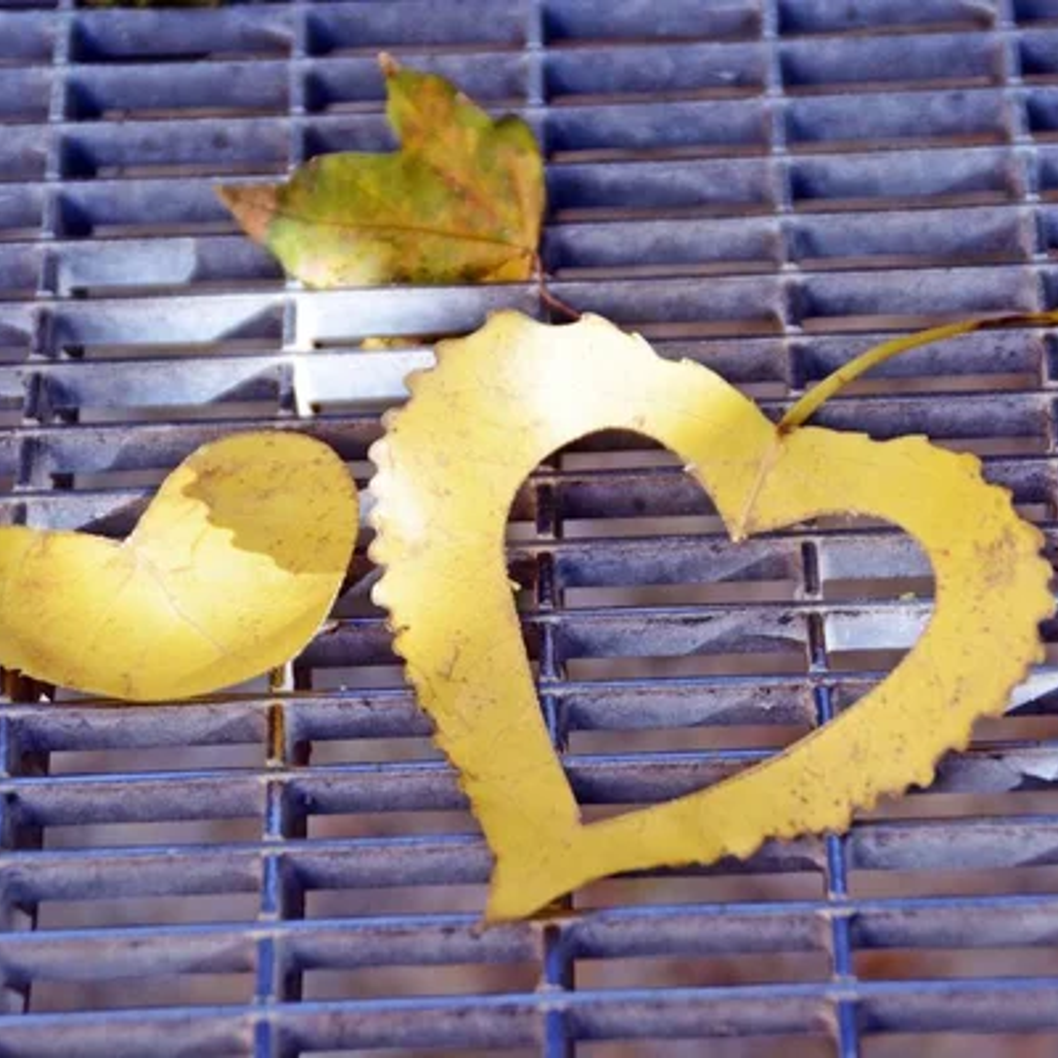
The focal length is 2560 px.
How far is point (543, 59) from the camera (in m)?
0.342
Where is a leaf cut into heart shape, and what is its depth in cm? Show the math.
Location: (752, 493)
Edge pixels: (376, 525), (1027, 667)
Size in pixels = √((1027 - 376)² + (667 - 525)²) = 666 px
Actual size ≈ 7.8 cm
Depth = focal length · actual size / size in pixels = 2560 · 7.8 / 666 = 30.0 cm
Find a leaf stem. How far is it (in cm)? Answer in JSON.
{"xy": [940, 334], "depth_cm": 31.8}
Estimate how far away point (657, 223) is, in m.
0.331
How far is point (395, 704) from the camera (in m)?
0.304
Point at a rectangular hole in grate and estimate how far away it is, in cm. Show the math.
Location: (702, 972)
Edge pixels: (577, 974), (829, 966)
Size in pixels = √((829 - 577)² + (974 - 966)²) = 252 px
Actual size ≈ 3.7 cm
Depth = focal length · actual size / size in pixels = 2560 · 3.7 / 252 = 37.6 cm
